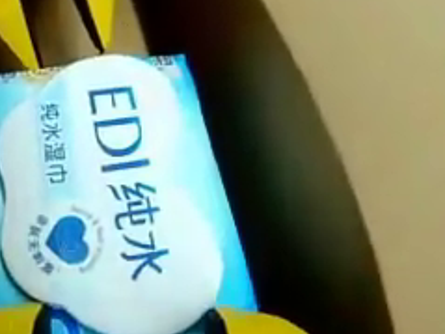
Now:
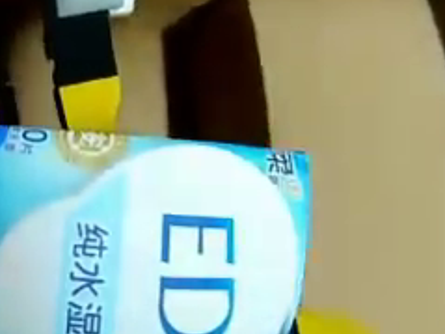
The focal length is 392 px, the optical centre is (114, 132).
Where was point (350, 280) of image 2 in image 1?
[418, 104]
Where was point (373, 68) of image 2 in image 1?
out of view
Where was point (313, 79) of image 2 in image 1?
out of view
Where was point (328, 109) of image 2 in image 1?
out of view
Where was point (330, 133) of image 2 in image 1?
out of view
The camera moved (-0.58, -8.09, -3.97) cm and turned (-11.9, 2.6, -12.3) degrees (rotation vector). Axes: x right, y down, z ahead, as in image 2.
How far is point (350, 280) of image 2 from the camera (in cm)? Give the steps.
Same point in image 1: (418, 104)
Lens distortion: too large to triangulate
Depth by eye: about 15.3 cm
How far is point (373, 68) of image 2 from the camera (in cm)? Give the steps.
Same point in image 1: out of view, so can't triangulate
Depth by eye: about 17.6 cm
